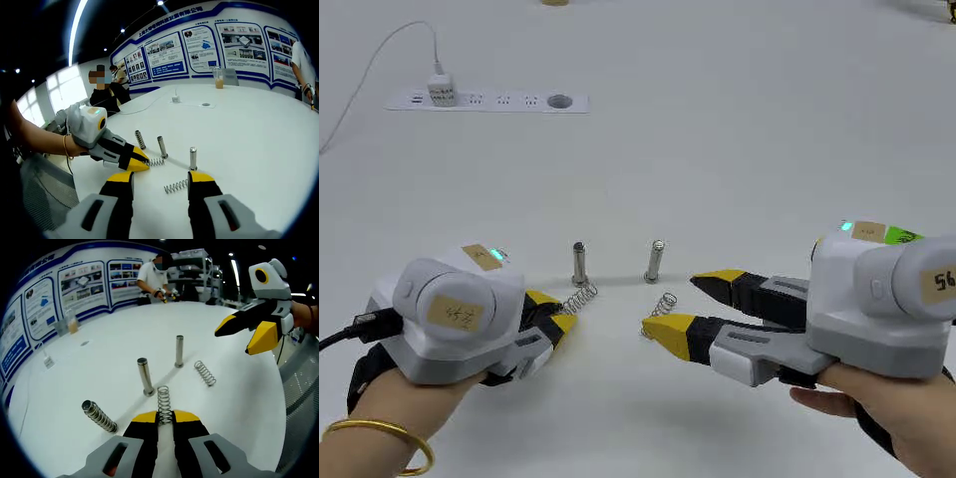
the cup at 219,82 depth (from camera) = 0.68 m.
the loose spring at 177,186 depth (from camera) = 0.17 m.
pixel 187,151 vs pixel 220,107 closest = Pixel 187,151.
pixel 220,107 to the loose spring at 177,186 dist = 0.39 m.
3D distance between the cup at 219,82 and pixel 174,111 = 0.51 m.
